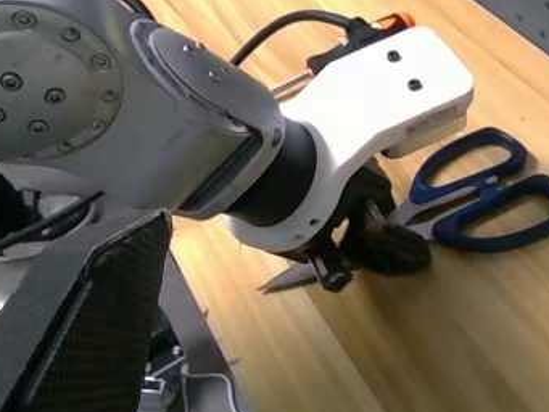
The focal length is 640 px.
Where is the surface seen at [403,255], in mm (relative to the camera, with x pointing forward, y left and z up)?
(351, -71, -27)

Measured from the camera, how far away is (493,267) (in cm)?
35.0

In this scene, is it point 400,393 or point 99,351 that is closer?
point 99,351

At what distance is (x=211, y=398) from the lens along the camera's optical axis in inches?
41.87

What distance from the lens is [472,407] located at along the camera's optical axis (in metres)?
0.307

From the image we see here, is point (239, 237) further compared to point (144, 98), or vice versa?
point (239, 237)

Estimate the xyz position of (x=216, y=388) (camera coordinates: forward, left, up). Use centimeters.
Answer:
(107.1, 9.5, -30.0)

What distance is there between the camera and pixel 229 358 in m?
0.351

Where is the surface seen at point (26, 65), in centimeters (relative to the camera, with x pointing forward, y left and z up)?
(19.4, 7.4, 4.2)

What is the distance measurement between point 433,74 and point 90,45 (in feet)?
0.500

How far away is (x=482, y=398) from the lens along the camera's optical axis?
309 millimetres

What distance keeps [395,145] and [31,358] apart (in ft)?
0.801

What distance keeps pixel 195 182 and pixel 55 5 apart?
0.294 feet

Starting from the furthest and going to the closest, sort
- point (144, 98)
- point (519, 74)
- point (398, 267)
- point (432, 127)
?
point (519, 74) > point (398, 267) > point (432, 127) > point (144, 98)

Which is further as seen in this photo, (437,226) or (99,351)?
(437,226)

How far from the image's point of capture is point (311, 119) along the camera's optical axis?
290 mm

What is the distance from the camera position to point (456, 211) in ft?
1.247

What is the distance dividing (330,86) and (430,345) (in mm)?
146

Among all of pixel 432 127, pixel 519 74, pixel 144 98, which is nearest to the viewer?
pixel 144 98

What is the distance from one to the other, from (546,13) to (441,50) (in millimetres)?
216

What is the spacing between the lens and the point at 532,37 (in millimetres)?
475

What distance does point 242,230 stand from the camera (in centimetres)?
31.9

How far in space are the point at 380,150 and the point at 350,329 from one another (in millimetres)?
109
